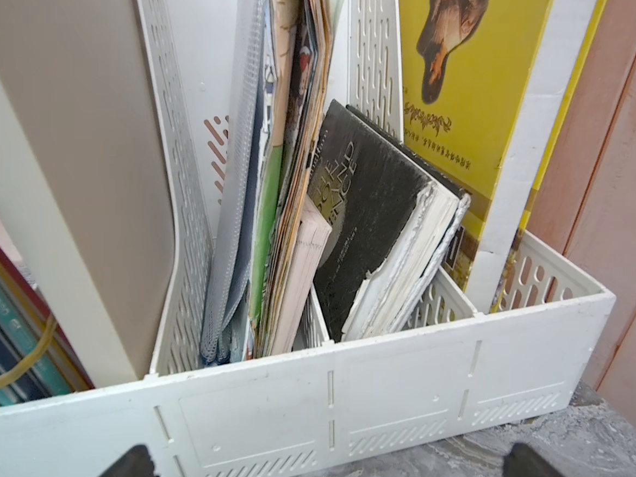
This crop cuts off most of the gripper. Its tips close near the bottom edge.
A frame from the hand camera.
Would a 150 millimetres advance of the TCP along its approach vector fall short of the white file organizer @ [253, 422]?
No.
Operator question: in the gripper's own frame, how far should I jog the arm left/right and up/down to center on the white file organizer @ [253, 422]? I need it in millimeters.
41 millimetres left; 64 millimetres down.
